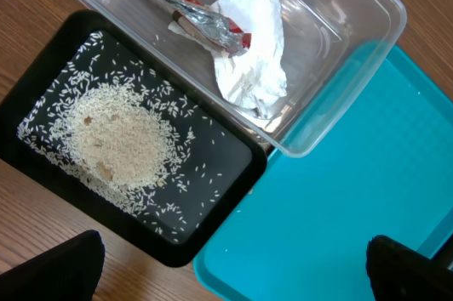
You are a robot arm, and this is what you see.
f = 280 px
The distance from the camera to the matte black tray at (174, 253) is 14.6 in.
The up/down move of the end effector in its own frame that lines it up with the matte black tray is 8.6 in down.
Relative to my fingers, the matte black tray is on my left.
